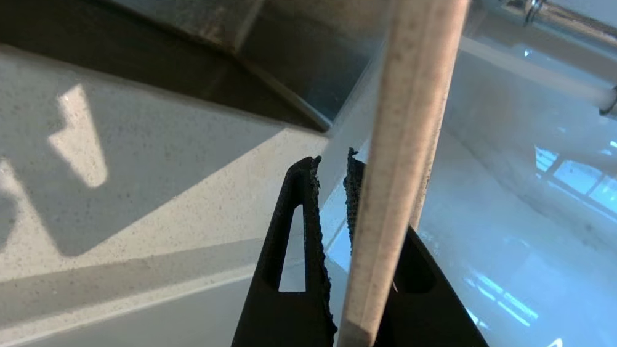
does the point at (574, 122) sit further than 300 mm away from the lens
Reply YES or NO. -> YES
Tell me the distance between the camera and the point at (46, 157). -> 233 mm
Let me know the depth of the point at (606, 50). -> 461 mm
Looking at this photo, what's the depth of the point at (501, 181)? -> 536 mm
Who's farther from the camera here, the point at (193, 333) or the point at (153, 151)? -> the point at (193, 333)
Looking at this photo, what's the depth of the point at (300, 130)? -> 443 mm
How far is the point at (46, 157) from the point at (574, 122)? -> 560 mm
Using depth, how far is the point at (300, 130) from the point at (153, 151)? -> 186 mm
